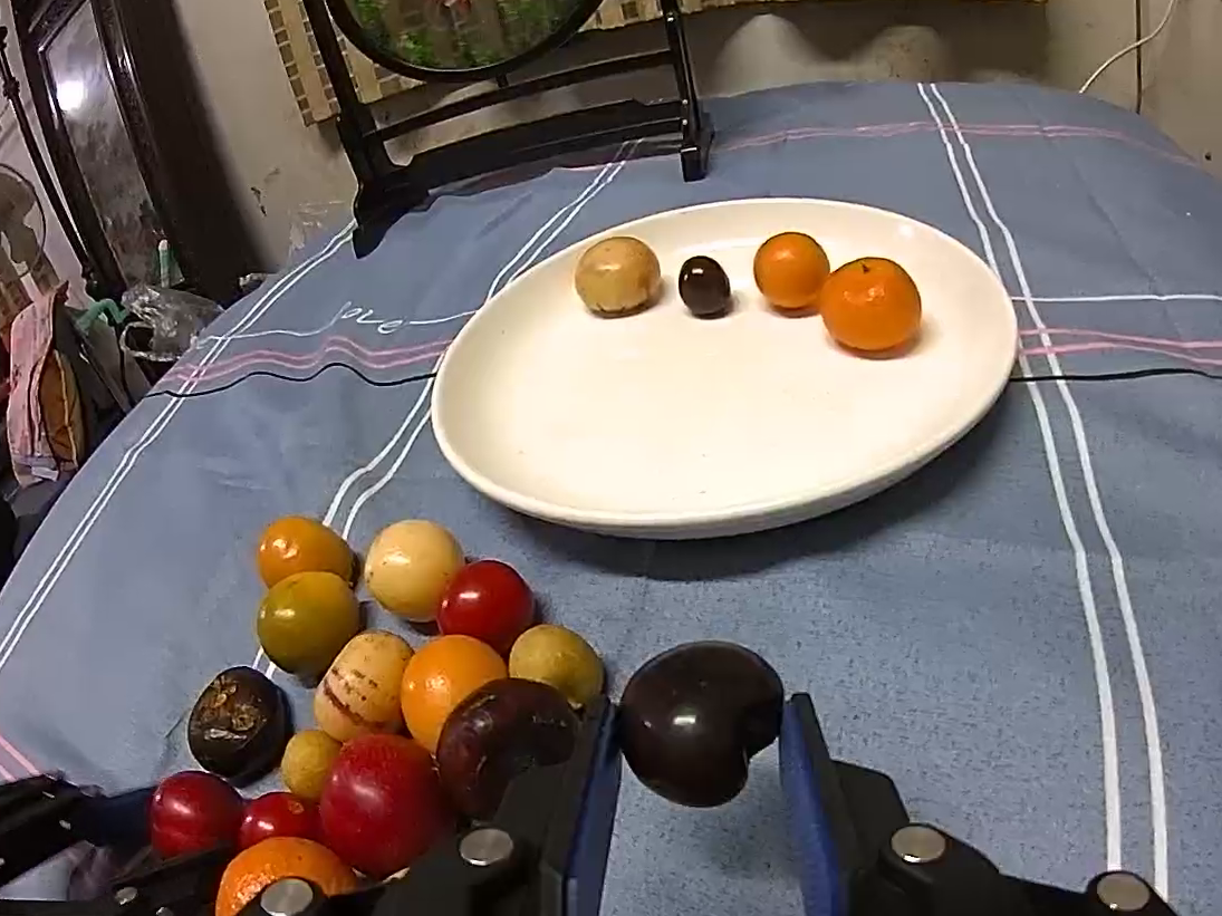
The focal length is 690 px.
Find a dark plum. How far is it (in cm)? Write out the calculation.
Location: (703, 738)
Endpoints: (649, 788), (744, 647)
Apparent size = √((744 - 649)² + (788 - 647)²) = 170 px
True size ≈ 3.0 cm
Depth = focal length × true size / apparent size = 690 × 3.0 / 170 = 12.2 cm
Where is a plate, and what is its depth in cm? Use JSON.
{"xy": [714, 473], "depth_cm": 25.8}
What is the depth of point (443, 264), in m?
0.467
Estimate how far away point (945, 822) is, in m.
0.160
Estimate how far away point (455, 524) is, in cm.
27.4
